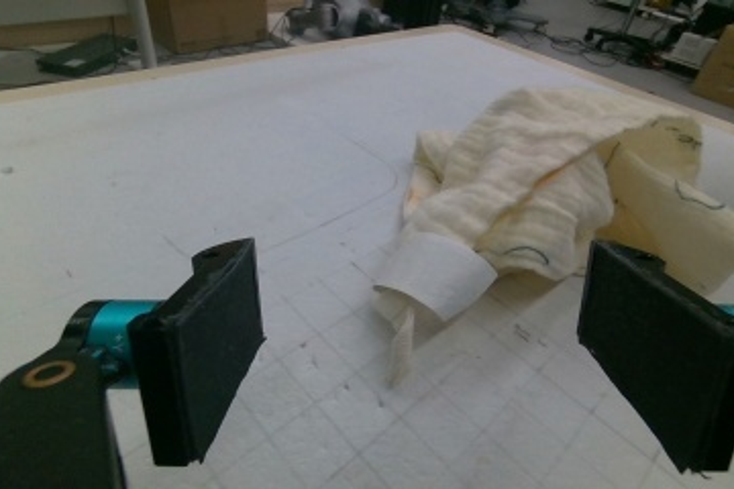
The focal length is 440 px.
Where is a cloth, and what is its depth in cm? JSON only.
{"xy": [567, 168], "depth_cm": 19.1}
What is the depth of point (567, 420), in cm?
16.7
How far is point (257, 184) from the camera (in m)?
0.261
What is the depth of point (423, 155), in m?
0.293
